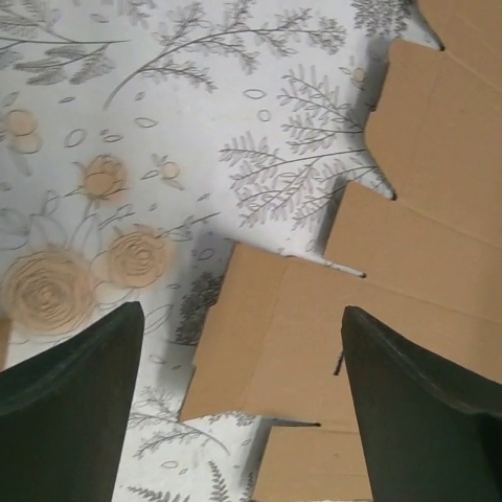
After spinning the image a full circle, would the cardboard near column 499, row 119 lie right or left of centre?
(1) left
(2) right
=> (2) right
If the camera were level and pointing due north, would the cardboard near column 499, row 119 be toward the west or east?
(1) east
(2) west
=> (1) east
